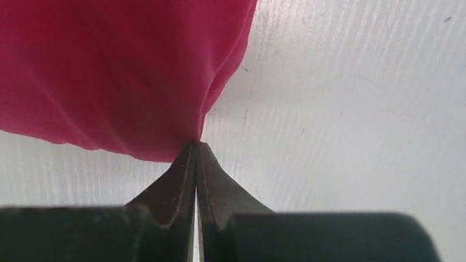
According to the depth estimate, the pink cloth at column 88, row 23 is 98mm from the camera.
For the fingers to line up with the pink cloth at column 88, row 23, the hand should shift 32mm to the left.
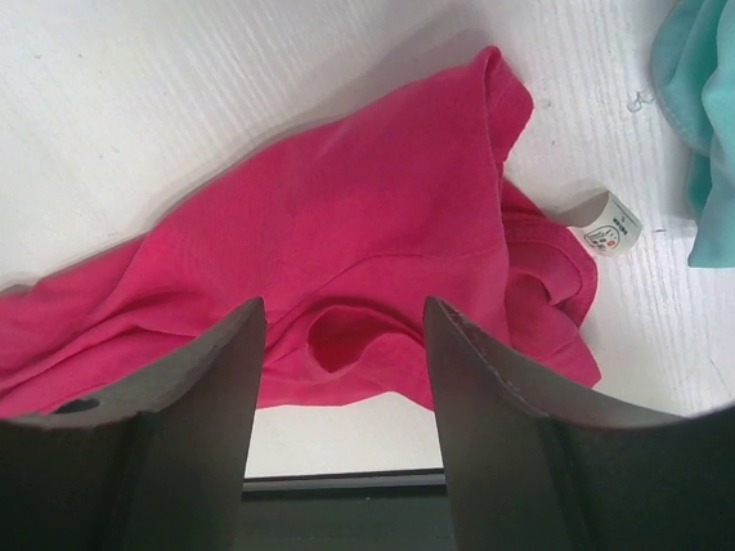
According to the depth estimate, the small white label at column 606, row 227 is 222mm from the camera.
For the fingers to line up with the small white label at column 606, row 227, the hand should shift 116mm to the right.
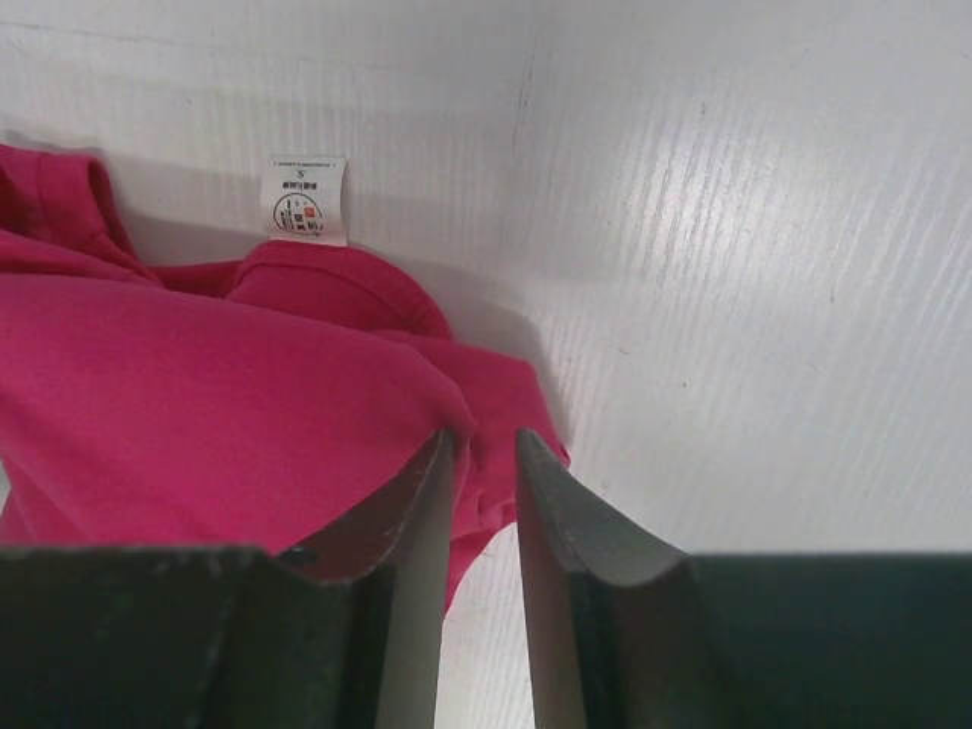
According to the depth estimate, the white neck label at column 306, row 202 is 183mm from the camera.
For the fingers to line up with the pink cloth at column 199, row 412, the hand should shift 75mm to the left.
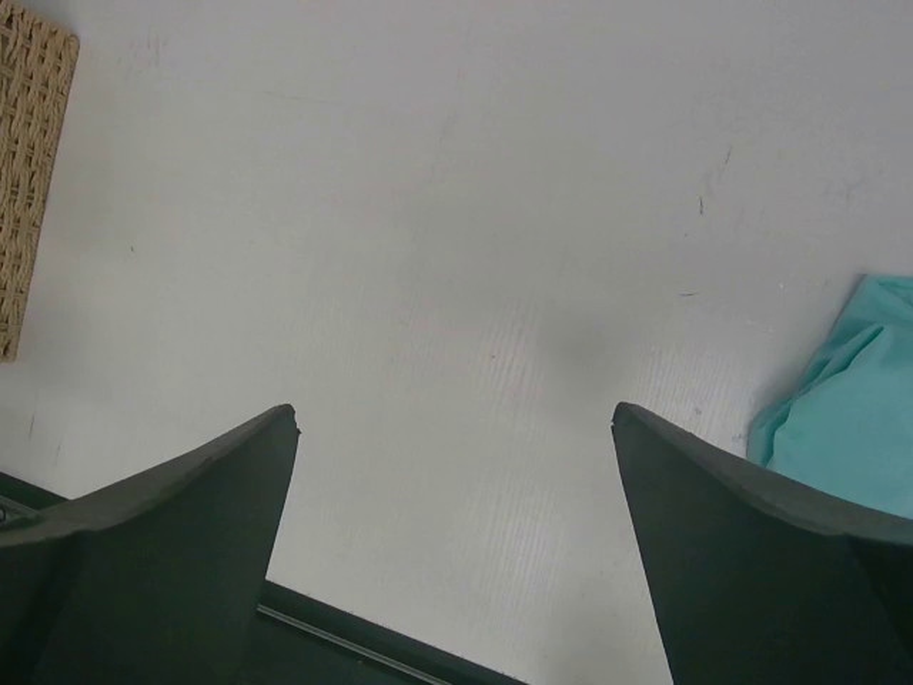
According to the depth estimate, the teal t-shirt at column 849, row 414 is 360mm from the camera.
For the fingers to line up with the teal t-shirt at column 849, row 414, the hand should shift 257mm to the right.
